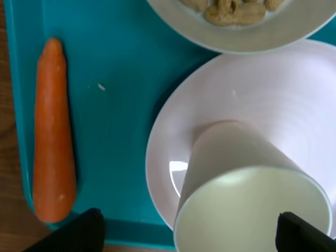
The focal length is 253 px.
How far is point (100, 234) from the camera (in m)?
0.093
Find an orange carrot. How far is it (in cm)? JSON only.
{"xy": [52, 132], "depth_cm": 17.8}
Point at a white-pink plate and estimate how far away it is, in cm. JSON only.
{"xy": [314, 108], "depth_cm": 18.5}
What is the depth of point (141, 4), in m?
0.162
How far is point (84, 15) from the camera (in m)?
0.165
